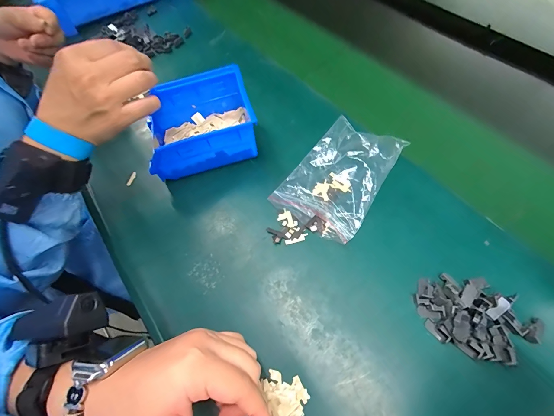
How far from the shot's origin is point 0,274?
10.27 inches

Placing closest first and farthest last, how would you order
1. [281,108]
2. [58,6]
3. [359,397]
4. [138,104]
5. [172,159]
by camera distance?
[359,397] < [138,104] < [172,159] < [281,108] < [58,6]

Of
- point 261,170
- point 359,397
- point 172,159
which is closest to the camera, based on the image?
point 359,397

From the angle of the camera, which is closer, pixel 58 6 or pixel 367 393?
pixel 367 393

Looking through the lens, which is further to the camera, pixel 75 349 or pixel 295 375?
pixel 295 375

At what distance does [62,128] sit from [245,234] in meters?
0.208

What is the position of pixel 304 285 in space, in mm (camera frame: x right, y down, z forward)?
(29, 80, 288)

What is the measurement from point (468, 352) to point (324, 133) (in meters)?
0.283

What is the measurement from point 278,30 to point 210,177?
0.668m

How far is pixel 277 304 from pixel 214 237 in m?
0.109

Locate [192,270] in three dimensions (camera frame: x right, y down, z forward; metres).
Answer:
(-0.093, 0.069, 0.308)

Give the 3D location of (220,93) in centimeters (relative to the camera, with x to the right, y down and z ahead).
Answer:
(-7.6, -15.6, 37.9)

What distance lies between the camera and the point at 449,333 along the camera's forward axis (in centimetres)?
24.7

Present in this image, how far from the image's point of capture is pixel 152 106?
0.927 feet

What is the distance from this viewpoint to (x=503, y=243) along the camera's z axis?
0.952ft

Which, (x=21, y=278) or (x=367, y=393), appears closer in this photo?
(x=367, y=393)

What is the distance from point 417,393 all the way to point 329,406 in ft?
0.250

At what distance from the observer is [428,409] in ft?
0.761

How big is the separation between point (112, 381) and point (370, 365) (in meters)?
0.206

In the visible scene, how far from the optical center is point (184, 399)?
167 mm

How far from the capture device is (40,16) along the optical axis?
1.129ft

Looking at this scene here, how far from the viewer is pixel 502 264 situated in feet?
0.924

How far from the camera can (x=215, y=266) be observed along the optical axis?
0.310 meters
